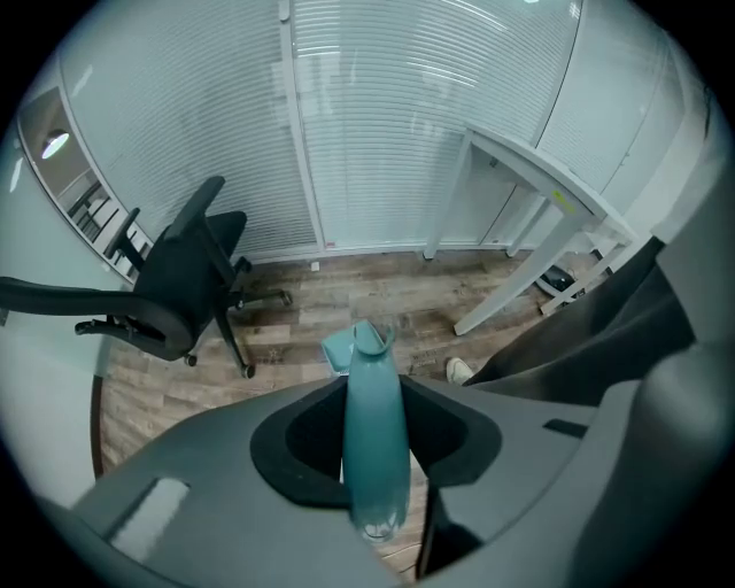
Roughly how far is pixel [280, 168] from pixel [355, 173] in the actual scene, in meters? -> around 0.314 m
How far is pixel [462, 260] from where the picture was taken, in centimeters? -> around 108.9 cm
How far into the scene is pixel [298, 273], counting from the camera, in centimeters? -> around 97.5 cm
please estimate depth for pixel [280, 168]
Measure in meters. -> around 0.575 m
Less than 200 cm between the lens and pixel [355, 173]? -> yep
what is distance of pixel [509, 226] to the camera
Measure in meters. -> around 0.992 m
